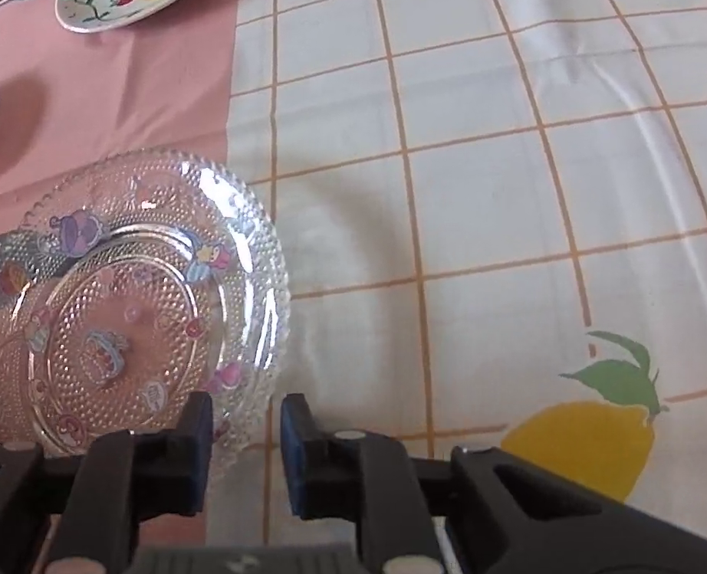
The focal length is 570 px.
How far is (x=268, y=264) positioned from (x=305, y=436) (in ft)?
0.270

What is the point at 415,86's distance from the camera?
20.7cm

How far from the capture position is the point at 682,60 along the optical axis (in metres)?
0.180

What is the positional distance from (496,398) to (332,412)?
0.159 feet

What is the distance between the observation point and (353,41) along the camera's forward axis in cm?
22.5

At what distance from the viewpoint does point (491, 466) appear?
0.277 feet

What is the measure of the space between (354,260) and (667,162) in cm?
11.2

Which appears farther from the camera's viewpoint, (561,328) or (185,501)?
(561,328)

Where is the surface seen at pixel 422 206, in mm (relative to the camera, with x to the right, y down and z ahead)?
(23, -26, 188)

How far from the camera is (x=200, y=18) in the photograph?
0.262 m

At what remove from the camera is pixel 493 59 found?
0.664ft

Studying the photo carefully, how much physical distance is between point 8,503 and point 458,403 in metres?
0.124

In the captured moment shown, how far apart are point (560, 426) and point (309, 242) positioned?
0.330 feet

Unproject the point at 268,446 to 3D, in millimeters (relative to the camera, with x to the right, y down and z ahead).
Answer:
(-25, 48, 167)

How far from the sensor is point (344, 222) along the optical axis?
0.193 metres

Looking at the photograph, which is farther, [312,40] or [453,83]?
[312,40]

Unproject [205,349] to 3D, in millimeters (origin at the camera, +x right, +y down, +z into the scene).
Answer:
(-44, 19, 169)

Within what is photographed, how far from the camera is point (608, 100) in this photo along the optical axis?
18.3 centimetres

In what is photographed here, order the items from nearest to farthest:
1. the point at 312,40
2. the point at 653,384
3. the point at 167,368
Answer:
1. the point at 653,384
2. the point at 167,368
3. the point at 312,40

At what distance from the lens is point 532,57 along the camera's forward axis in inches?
7.79

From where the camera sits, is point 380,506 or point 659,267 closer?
point 380,506

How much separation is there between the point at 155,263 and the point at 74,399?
54mm

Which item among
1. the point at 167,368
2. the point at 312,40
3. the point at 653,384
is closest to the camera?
the point at 653,384
